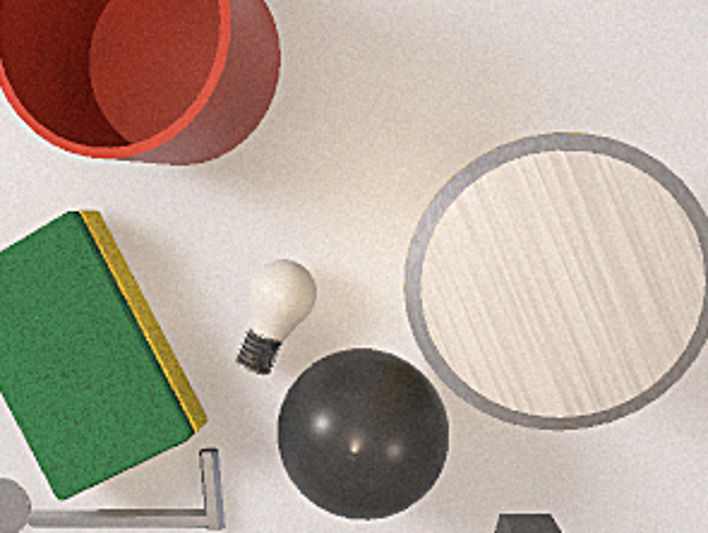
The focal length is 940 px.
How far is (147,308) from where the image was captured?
13.57 inches

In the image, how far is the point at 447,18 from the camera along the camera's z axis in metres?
0.331

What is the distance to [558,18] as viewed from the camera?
32.8 centimetres

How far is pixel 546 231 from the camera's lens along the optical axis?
213 mm

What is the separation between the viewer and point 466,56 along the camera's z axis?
1.089 ft

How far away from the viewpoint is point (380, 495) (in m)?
0.293

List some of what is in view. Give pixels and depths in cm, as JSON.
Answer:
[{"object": "can", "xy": [562, 282], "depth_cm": 21.4}, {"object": "ball", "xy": [363, 433], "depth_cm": 28.8}, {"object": "mug", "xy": [126, 30], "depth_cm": 33.9}, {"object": "sponge", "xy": [78, 354], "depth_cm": 32.7}, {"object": "bulb", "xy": [274, 310], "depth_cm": 32.2}, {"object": "hex key", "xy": [147, 517], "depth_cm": 34.9}]
